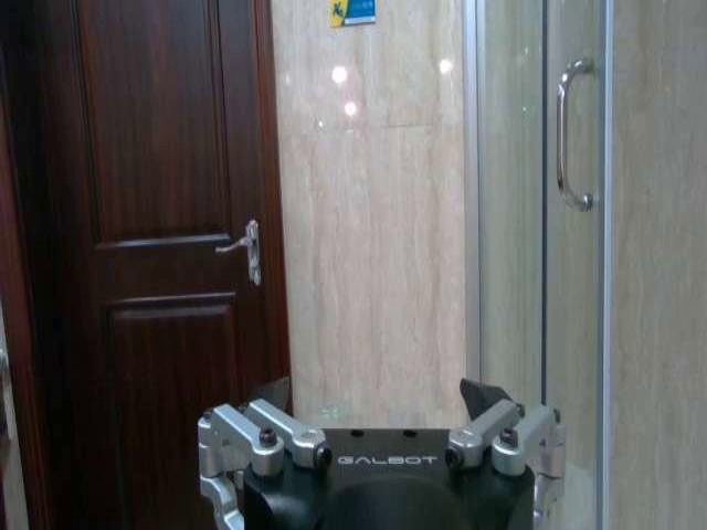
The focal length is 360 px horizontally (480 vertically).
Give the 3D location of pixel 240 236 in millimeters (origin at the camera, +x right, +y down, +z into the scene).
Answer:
(-372, -79, 1127)

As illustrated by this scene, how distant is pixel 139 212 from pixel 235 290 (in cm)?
35.3

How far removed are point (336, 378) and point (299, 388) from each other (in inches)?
4.29

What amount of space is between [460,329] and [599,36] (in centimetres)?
63.8

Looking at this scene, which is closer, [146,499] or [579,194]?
[579,194]

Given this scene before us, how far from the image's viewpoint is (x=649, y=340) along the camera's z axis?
3.344ft

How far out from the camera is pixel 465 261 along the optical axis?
3.286 feet

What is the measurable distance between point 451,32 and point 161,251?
0.991m

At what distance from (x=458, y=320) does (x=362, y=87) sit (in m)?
0.556

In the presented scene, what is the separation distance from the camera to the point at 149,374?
117.0cm

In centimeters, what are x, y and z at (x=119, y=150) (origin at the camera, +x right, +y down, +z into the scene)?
(-74.6, -28.0, 111.6)

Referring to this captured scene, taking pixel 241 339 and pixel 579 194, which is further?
pixel 241 339

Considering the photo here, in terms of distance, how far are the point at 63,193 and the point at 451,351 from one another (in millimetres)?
1248

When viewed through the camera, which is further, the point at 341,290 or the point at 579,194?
the point at 341,290

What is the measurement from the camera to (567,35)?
1.811 ft

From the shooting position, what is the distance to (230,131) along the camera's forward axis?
3.623ft

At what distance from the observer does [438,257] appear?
1017 mm

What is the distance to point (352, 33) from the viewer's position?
981mm

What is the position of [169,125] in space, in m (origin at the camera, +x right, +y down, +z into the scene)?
(-0.586, -0.336, 1.108)

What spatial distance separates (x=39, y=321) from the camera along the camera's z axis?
1074 mm

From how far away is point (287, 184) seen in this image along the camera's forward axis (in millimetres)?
1014
